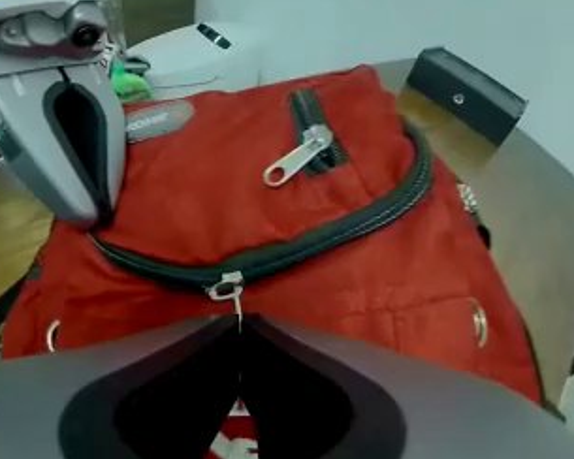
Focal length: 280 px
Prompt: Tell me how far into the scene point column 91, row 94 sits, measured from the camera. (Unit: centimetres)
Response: About 15.4cm from the camera.

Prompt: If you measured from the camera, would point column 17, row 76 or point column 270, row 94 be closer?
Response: Point column 17, row 76 is closest.

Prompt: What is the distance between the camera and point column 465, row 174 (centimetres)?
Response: 42.1cm or so.

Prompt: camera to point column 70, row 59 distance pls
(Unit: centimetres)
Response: About 13.4cm from the camera.

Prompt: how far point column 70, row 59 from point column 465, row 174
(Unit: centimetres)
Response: Roughly 51.8cm.

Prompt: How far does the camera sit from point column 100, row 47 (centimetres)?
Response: It's 14.9cm away.

